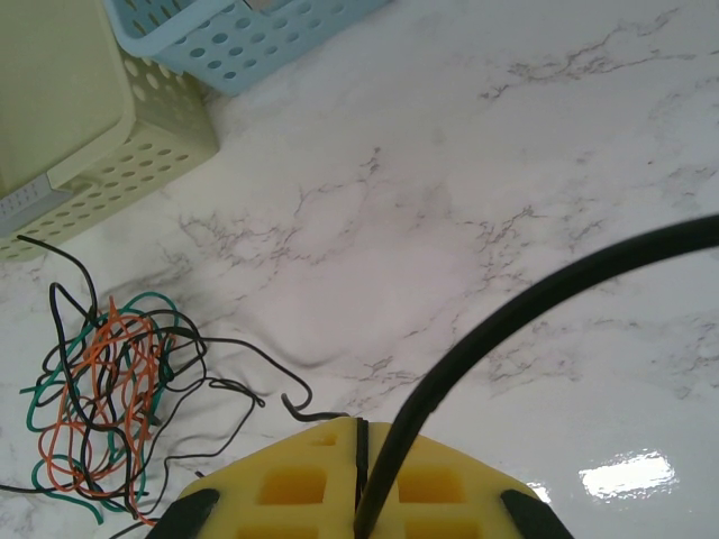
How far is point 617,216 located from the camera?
22.3 cm

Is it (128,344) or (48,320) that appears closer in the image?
(128,344)

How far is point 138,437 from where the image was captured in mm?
299

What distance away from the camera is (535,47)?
23.4 centimetres

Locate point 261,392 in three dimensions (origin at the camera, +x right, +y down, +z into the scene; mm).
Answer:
(-63, 77, 285)

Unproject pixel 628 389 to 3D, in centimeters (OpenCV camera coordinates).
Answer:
(13.5, 5.8, 22.1)

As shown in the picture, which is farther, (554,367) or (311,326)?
(311,326)

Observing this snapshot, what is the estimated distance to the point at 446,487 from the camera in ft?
0.227

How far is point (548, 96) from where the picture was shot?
0.233 meters

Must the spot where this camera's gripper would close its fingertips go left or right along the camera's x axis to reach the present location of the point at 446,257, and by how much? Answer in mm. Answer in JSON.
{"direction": "right", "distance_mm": 48}

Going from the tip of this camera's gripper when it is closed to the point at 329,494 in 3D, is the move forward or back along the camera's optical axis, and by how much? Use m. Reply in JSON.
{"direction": "back", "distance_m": 0.030}

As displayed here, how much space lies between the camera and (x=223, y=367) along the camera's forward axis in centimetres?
29.4

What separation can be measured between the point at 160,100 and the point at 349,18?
117 millimetres

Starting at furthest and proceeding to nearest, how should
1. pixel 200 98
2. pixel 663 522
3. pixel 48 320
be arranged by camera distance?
1. pixel 48 320
2. pixel 200 98
3. pixel 663 522

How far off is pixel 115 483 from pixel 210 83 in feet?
0.945

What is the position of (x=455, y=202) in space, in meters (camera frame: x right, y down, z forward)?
(0.053, -0.039, 0.247)

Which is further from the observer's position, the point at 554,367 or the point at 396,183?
the point at 396,183

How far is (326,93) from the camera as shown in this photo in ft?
0.888

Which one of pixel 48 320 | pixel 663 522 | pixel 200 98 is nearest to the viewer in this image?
pixel 663 522

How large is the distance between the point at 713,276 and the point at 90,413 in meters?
0.388

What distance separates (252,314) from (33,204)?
5.25 inches

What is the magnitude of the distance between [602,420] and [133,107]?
0.281 meters

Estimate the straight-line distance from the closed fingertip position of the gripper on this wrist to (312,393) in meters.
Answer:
0.187

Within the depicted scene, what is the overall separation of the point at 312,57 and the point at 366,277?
140 mm

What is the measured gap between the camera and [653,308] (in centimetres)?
21.8

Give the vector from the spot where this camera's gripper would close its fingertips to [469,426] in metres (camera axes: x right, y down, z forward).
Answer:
(0.060, 0.050, 0.152)

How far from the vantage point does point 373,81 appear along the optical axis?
26.2cm
